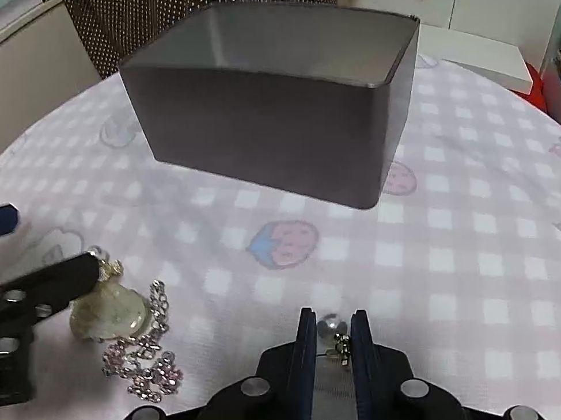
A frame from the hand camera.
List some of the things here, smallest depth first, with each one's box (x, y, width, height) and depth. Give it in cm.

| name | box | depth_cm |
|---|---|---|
| gray rectangular box | [120, 2, 299, 207] | 13.1 |
| white flat box | [418, 25, 115, 69] | 92.5 |

